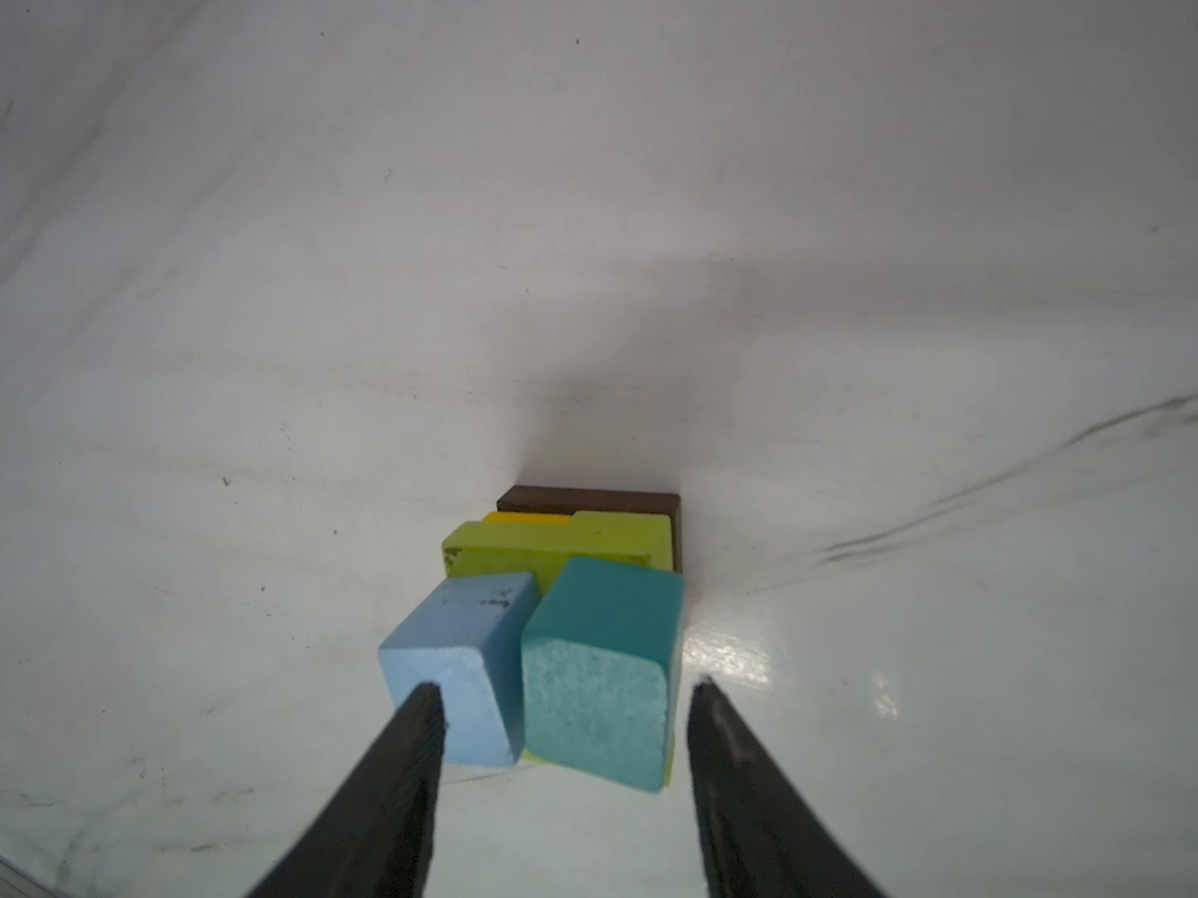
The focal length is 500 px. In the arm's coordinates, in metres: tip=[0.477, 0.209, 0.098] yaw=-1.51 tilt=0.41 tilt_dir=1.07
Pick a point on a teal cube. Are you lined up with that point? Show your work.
Teal cube: pixel (602, 631)
Spot straight below the gripper: (570, 682)
Error right in the picture: about 0.006 m
Error up in the picture: about 0.009 m
Picture right, in the arm's axes = (cos(yaw), sin(yaw)) = (cos(-1.51), sin(-1.51)) = (0.061, -0.998)
Picture up, in the arm's axes = (-sin(yaw), cos(yaw)) = (0.998, 0.061)
Move = error right * picture right + error up * picture up = 0.006 * (0.061, -0.998) + 0.009 * (0.998, 0.061) = (0.009, -0.005) m
New position = tip + move = (0.477, 0.209) + (0.009, -0.005) = (0.486, 0.204) m
Distance to move = sqrt(0.009^2 + (-0.005)^2) = 0.010 m
Lined up (within 0.02 m)? 0.010 < 0.02, so yes
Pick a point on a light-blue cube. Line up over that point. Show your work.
Light-blue cube: pixel (452, 646)
Spot straight below the gripper: (570, 682)
Error right in the picture: about -0.027 m
Error up in the picture: about 0.002 m
Picture right, in the arm's axes = (cos(yaw), sin(yaw)) = (cos(-1.51), sin(-1.51)) = (0.061, -0.998)
Picture up, in the arm's axes = (-sin(yaw), cos(yaw)) = (0.998, 0.061)
Move = error right * picture right + error up * picture up = -0.027 * (0.061, -0.998) + 0.002 * (0.998, 0.061) = (0.000, 0.027) m
New position = tip + move = (0.477, 0.209) + (0.000, 0.027) = (0.477, 0.236) m
Distance to move = sqrt(0.000^2 + 0.027^2) = 0.027 m
Already lined up (within 0.02 m)? 0.027 >= 0.02, so no
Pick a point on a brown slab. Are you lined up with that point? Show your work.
Brown slab: pixel (537, 500)
Spot straight below the gripper: (570, 682)
Error right in the picture: about -0.035 m
Error up in the picture: about 0.007 m
Picture right, in the arm's axes = (cos(yaw), sin(yaw)) = (cos(-1.51), sin(-1.51)) = (0.061, -0.998)
Picture up, in the arm's axes = (-sin(yaw), cos(yaw)) = (0.998, 0.061)
Move = error right * picture right + error up * picture up = -0.035 * (0.061, -0.998) + 0.007 * (0.998, 0.061) = (0.005, 0.035) m
New position = tip + move = (0.477, 0.209) + (0.005, 0.035) = (0.482, 0.244) m
Distance to move = sqrt(0.005^2 + 0.035^2) = 0.035 m
Lined up (within 0.02 m)? 0.035 >= 0.02, so no
